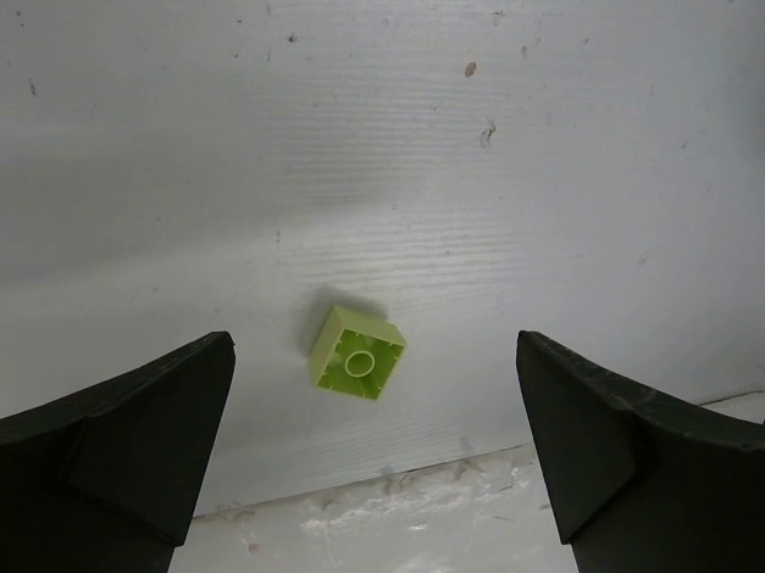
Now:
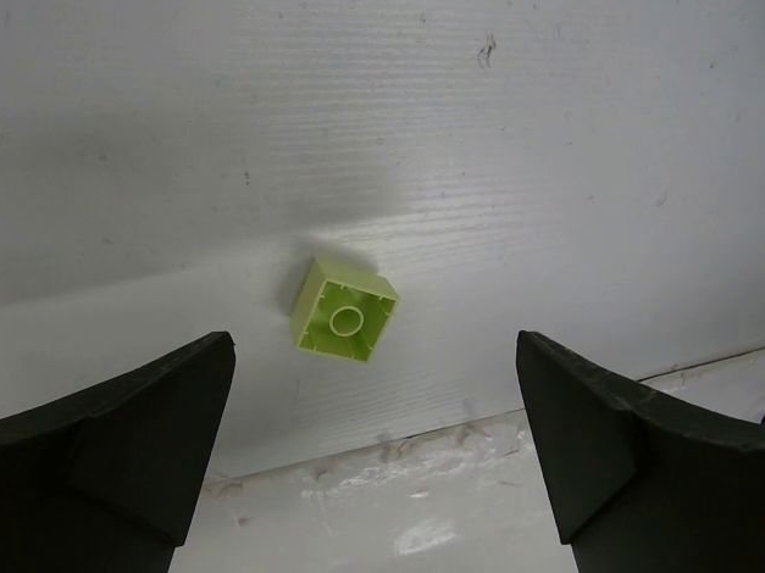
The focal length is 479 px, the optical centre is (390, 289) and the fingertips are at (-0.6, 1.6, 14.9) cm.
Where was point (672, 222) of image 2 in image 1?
[655, 280]
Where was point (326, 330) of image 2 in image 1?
[341, 372]
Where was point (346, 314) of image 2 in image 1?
[359, 357]
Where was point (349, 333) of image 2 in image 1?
[361, 374]
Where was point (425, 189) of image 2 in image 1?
[432, 248]
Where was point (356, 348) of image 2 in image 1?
[367, 388]
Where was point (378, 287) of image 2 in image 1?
[389, 334]
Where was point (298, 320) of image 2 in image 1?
[316, 361]
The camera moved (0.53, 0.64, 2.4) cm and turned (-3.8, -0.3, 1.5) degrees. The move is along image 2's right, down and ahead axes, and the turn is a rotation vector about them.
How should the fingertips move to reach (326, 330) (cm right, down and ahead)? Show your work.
Match in image 1: (341, 372)
Lens distortion: small
Corrected for the turn = (341, 372) rotated by (3.8, 0.3, -1.5) degrees = (346, 341)
Disparity in x = 346 − 326 = 20 px
Pixels from centre = 346 − 390 = -44 px
Depth = (focal length × move right − pixels from centre × move ahead) ÷ disparity = (479 × 0.53 − (-44) × 2.4) ÷ 20 = (253.87 − (-105.6)) ÷ 20 = 359.47 ÷ 20 = 18.0 cm
Right of the camera = (x − centre x) × depth ÷ focal length = (326 − 390) × 18.0 ÷ 479 = -2.4 cm
Down from the camera = (y − centre y) × depth ÷ focal length = (330 − 289) × 18.0 ÷ 479 = 1.5 cm
From the fingertips = (right, down, depth) − fingertips = (-2.4, 1.5, 18.0) − (-0.6, 1.6, 14.9) = (-1.8, -0.1, 3.1) cm
If I closed now, would that point be between the fingertips? no
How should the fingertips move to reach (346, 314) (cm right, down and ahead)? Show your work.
Match in image 1: (359, 357)
Lens distortion: small
Corrected for the turn = (359, 357) rotated by (3.8, 0.3, -1.5) degrees = (363, 326)
Disparity in x = 363 − 346 = 17 px
Pixels from centre = 363 − 390 = -27 px
Depth = (focal length × move right − pixels from centre × move ahead) ÷ disparity = (479 × 0.53 − (-27) × 2.4) ÷ 17 = (253.87 − (-64.8)) ÷ 17 = 318.67 ÷ 17 = 18.7 cm
Right of the camera = (x − centre x) × depth ÷ focal length = (346 − 390) × 18.7 ÷ 479 = -1.7 cm
Down from the camera = (y − centre y) × depth ÷ focal length = (314 − 289) × 18.7 ÷ 479 = 1.0 cm
From the fingertips = (right, down, depth) − fingertips = (-1.7, 1.0, 18.7) − (-0.6, 1.6, 14.9) = (-1.1, -0.6, 3.8) cm
If I closed now, would that point be between the fingertips? no
